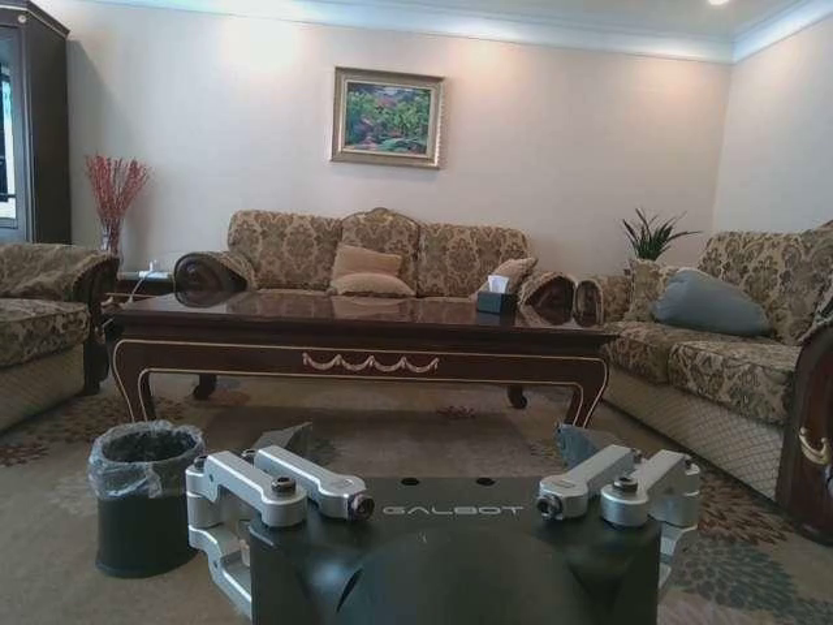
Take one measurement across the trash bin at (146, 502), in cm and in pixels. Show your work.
Actual span: about 35.5 cm
Opposite edges: (146, 422), (146, 577)
Apparent span = 577 - 422 = 155 px
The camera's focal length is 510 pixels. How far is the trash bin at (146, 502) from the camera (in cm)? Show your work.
Depth = focal length * actual span / apparent span = 510 * 35.5 / 155 = 116.8 cm
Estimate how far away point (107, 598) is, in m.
1.03
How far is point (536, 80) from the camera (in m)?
3.71
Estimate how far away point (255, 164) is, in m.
3.61
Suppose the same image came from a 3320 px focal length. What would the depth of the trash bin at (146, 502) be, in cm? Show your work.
Depth = focal length * actual span / apparent span = 3320 * 35.5 / 155 = 760.4 cm
